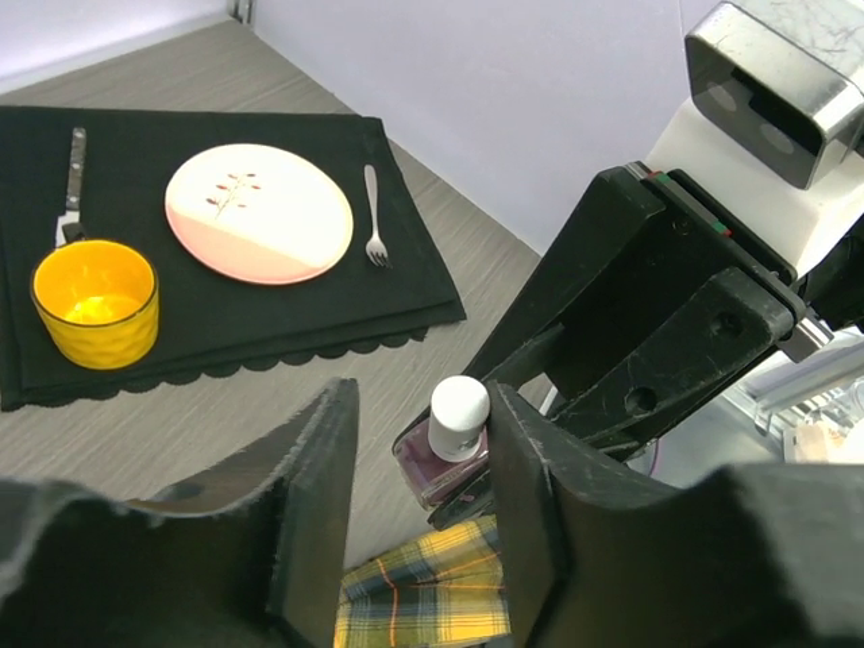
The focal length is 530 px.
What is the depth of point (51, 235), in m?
0.515
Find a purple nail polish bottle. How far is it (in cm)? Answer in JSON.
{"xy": [446, 448], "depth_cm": 15.2}
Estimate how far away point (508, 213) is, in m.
0.797
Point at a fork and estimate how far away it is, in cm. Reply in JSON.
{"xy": [375, 253], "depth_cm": 65.3}
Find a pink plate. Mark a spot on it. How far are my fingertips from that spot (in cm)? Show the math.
Where the fingertips would meet: at (421, 391), depth ≈ 14.9 cm
Pink plate: at (253, 209), depth ≈ 61.6 cm
Forward = object depth − fingertip depth = 61.6 − 14.9 = 46.7 cm
Right of the fingertips ≈ -20.7 cm
Down from the fingertips ≈ -15.4 cm
Straight-line distance = √(forward² + right² + down²) = √(46.7² + (-20.7)² + (-15.4)²) = 53.4 cm
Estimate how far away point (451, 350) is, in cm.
63.2
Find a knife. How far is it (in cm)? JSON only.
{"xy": [68, 232], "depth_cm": 48.2}
